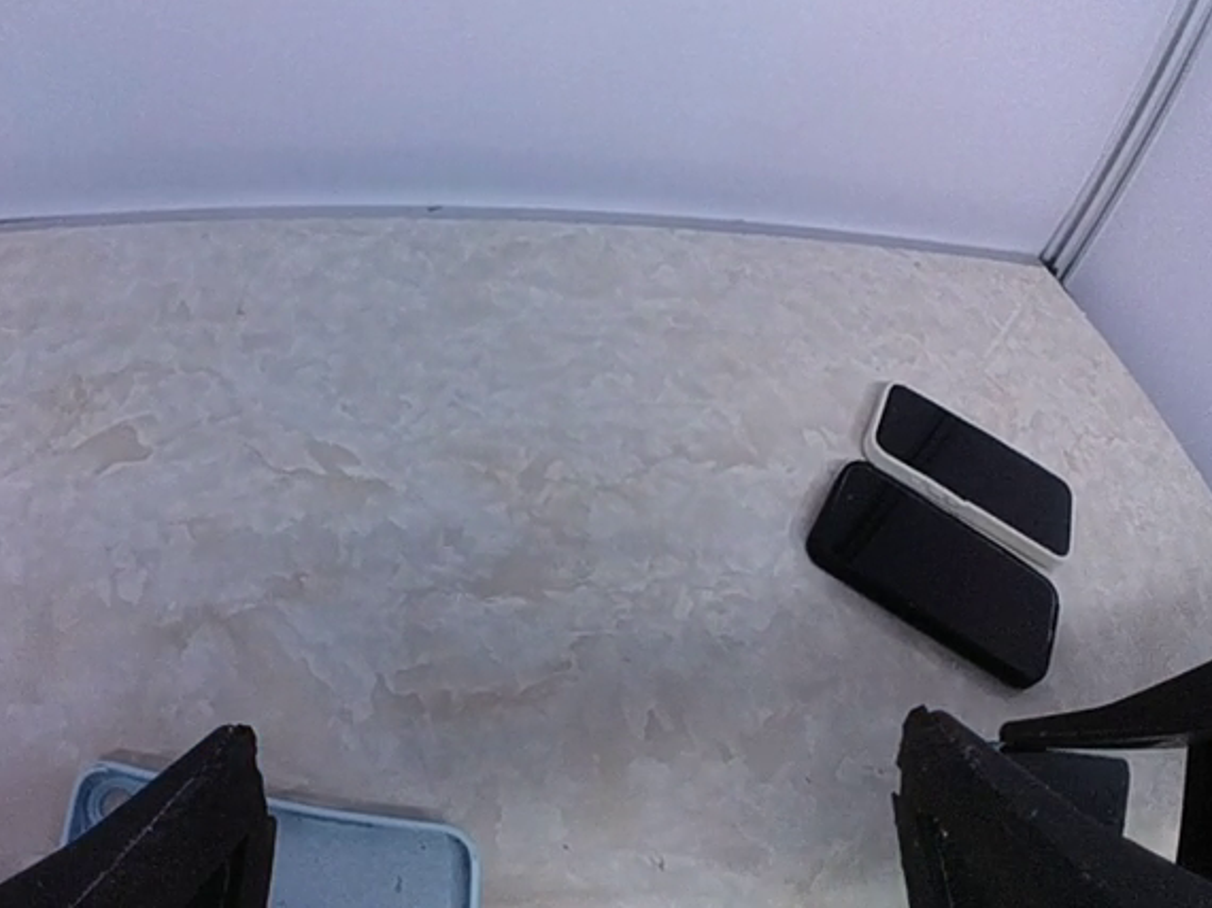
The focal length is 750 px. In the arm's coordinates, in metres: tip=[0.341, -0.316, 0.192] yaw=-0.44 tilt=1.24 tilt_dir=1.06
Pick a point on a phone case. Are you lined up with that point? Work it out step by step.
Phone case: at (894, 466)
Spot straight below the gripper: (471, 904)
Error right in the image ≈ 0.219 m
Error up in the image ≈ 0.218 m
Image right, in the arm's axes = (cos(yaw), sin(yaw)) = (cos(-0.44), sin(-0.44)) = (0.905, -0.426)
Image up, in the arm's axes = (-sin(yaw), cos(yaw)) = (0.426, 0.905)
Move = error right × image right + error up × image up = 0.219 × (0.905, -0.426) + 0.218 × (0.426, 0.905) = (0.291, 0.104) m
Goal = tip + move = (0.341, -0.316) + (0.291, 0.104) = (0.632, -0.212) m
Distance to move = √(0.291² + 0.104²) = 0.309 m
Lined up (within 0.02 m)? 0.309 ≥ 0.02, so no
